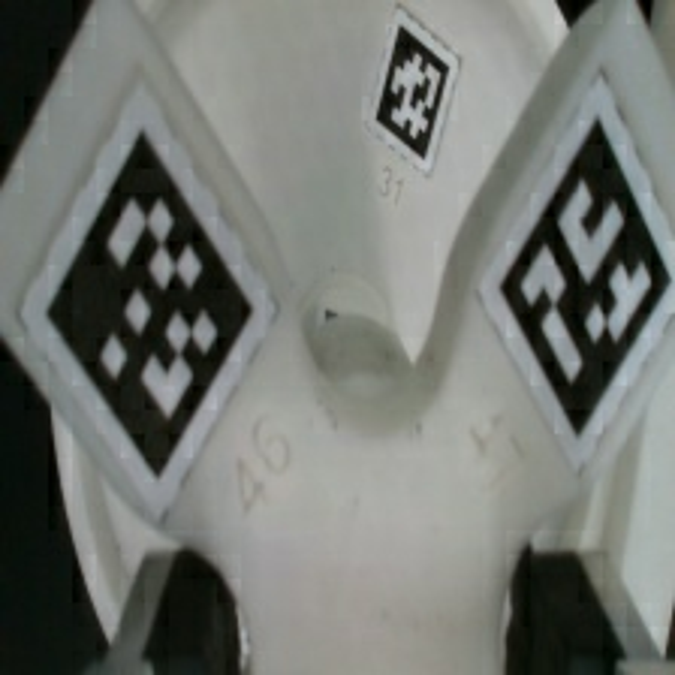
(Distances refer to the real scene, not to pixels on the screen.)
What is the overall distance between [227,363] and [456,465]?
3.4 cm

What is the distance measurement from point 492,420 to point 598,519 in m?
0.145

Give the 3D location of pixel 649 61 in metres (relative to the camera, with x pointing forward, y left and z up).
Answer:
(0.060, -0.039, 0.019)

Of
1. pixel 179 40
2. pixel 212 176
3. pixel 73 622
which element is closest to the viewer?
pixel 212 176

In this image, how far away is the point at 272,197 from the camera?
17.8 centimetres

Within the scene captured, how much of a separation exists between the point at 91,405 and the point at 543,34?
16.1cm

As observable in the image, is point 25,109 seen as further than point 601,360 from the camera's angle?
Yes

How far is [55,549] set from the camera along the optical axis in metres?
0.189

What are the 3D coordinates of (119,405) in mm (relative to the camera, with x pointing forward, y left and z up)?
(63, 30, -5)

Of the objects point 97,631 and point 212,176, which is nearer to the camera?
point 212,176

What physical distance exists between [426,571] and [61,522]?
17.1 cm

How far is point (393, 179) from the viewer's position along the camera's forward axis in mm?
179

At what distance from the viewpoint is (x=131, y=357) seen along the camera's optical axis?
0.063 m

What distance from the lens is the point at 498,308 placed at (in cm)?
6.5

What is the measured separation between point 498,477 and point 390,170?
0.119 meters

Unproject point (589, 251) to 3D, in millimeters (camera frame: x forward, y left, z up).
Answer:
(64, -33, 6)

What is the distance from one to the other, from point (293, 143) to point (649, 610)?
6.47 inches

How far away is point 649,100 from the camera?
0.061 metres

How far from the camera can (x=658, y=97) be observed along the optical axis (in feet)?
0.199

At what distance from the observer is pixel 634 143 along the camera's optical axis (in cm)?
6.2

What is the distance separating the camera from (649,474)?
0.172 metres

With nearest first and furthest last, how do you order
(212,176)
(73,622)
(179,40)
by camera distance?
(212,176), (179,40), (73,622)

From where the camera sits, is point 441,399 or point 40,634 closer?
point 441,399
